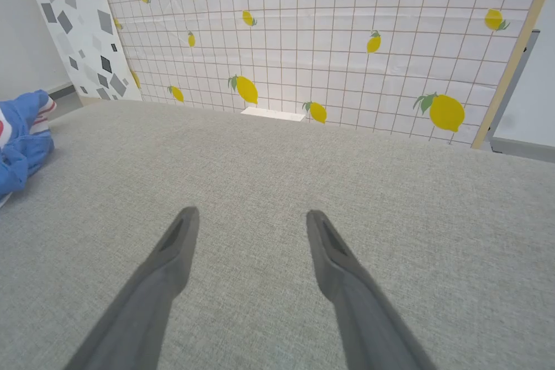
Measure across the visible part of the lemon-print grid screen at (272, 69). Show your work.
True span ~ 114.2 cm
Edges: (131, 69), (506, 69)
Apparent span = 506 - 131 = 375 px
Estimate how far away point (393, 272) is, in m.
0.15
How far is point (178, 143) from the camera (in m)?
0.31
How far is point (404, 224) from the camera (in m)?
0.18
